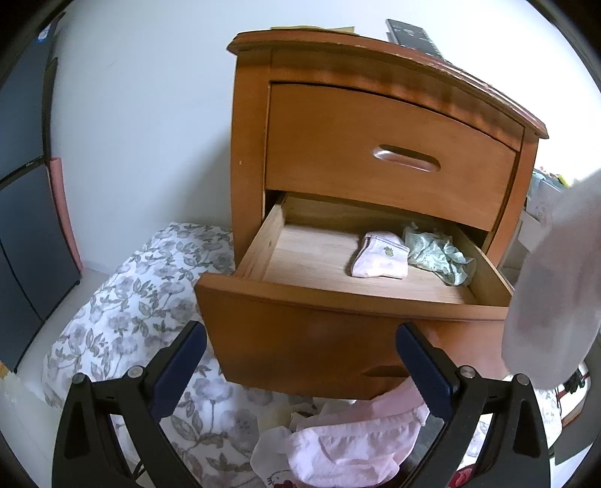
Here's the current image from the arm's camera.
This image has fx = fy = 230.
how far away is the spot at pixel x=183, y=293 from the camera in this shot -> It's roughly 19.6 inches from the lens.
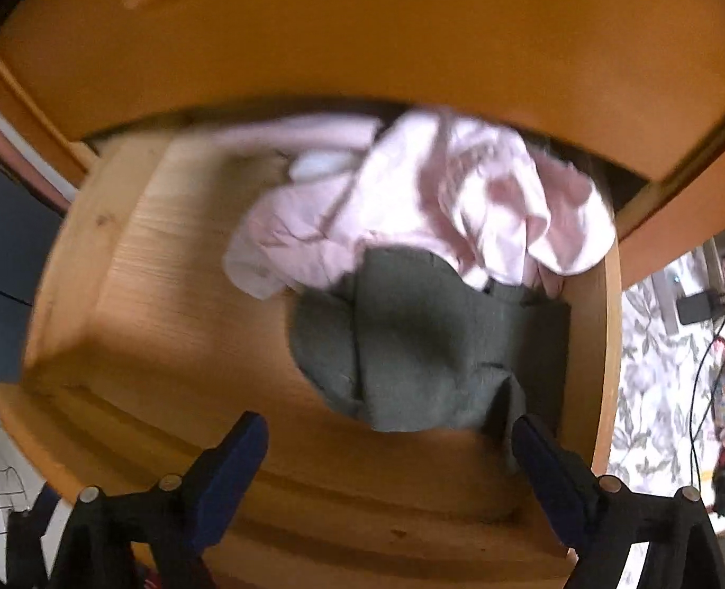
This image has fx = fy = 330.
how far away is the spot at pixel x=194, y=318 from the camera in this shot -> It's roughly 8.1 inches from the lens.
